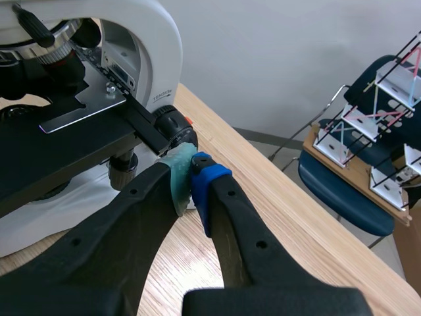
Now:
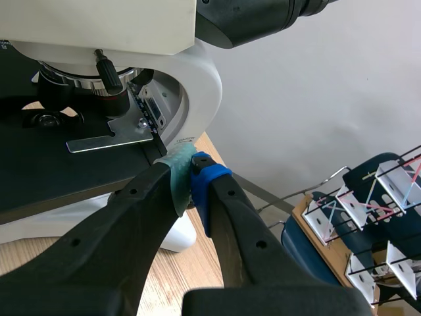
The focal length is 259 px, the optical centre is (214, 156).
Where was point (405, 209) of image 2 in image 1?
[413, 107]
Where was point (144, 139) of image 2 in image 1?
[117, 102]
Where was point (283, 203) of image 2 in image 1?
[293, 142]
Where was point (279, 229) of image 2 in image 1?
[294, 165]
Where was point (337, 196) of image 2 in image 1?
[343, 116]
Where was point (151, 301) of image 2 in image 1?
[187, 258]
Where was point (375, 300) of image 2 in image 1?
[404, 203]
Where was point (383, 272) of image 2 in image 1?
[408, 176]
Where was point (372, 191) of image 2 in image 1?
[377, 100]
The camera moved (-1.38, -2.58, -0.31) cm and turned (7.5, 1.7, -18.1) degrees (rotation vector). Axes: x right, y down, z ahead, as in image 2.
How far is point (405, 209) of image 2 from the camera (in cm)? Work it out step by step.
Match in image 1: (413, 107)
Lens distortion: small
Corrected for the turn = (413, 107) rotated by (-7.5, -1.7, 18.1) degrees = (401, 203)
Shift in y = 203 - 209 = -6 px, too small to triangulate
Depth ≈ 87.5 cm
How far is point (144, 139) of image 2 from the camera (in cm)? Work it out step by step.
Match in image 1: (117, 102)
Lens distortion: small
Corrected for the turn = (117, 102) rotated by (-7.5, -1.7, 18.1) degrees = (127, 108)
Shift in y = 108 - 139 = -31 px
Pixels from centre = 108 - 156 = -48 px
Depth = (focal length · move down - pixels from centre · move ahead) / shift = (259 · (-2.58) - (-48) · (-0.31)) / (-31) = (-668.22 - 14.88) / (-31) = -683.1 / (-31) = 22.0 cm
